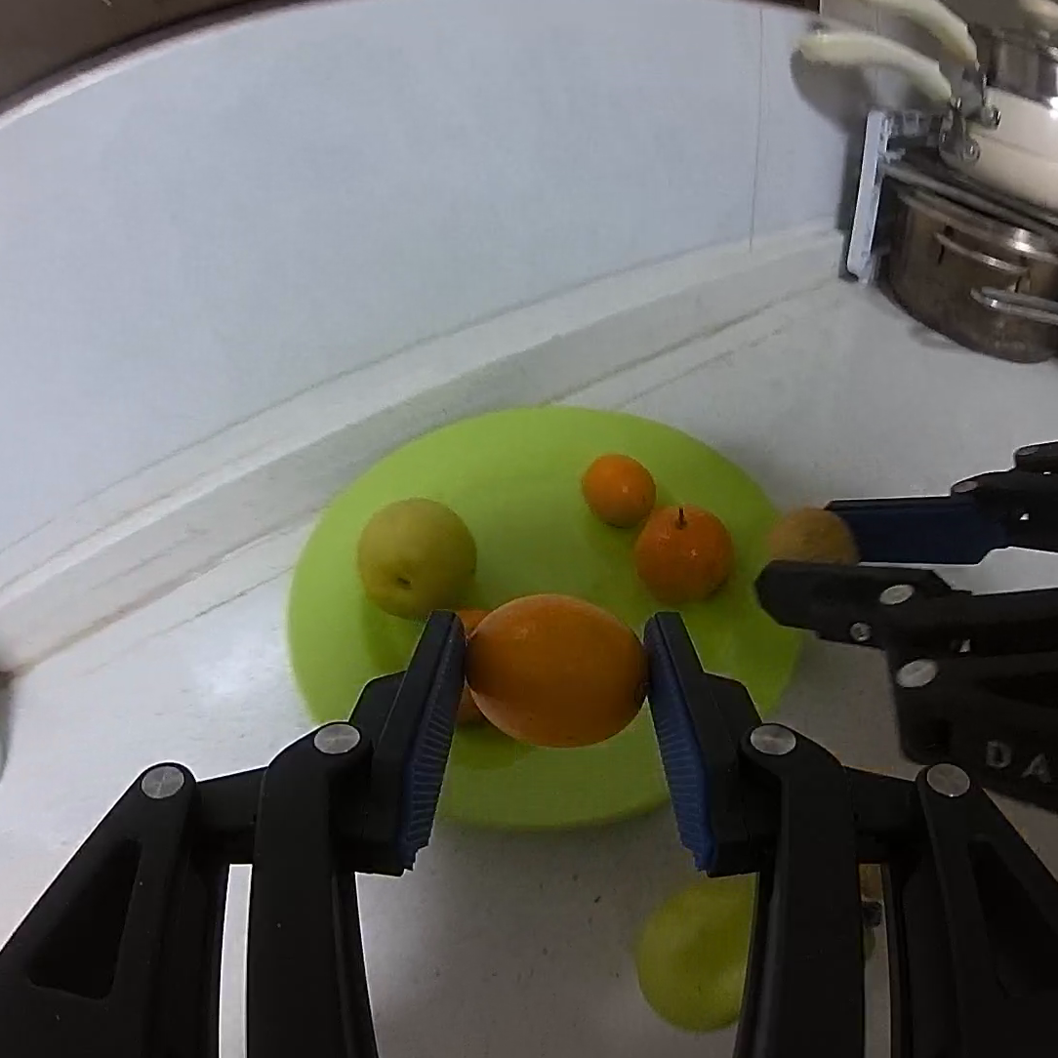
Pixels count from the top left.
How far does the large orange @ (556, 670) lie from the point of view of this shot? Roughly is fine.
4 in
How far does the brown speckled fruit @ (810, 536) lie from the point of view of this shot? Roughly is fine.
6 in
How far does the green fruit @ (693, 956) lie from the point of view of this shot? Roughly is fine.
5 in
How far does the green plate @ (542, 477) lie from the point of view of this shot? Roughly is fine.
12 in
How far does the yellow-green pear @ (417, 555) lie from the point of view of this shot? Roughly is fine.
9 in
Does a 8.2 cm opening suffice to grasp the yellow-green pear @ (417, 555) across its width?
Yep
